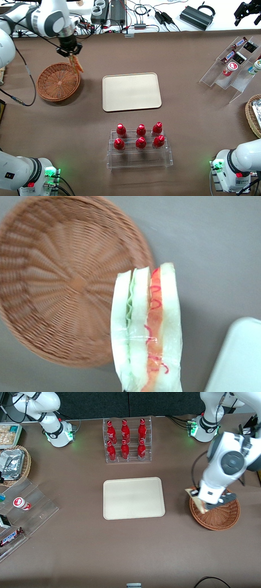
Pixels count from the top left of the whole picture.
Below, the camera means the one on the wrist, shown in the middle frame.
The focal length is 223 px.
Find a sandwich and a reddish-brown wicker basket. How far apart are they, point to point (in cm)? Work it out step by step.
Sandwich: pixel (147, 330), depth ≈ 13.9 cm
Reddish-brown wicker basket: pixel (65, 278), depth ≈ 40.7 cm
Offset across the image ≈ 19.1 cm
Depth offset = 40.7 - 13.9 = 26.8 cm
Distance = √(offset across the image² + depth offset²) = √(19.1² + 26.8²) = 32.9 cm
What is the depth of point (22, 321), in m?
0.409
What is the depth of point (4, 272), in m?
0.389
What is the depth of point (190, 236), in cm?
38.0
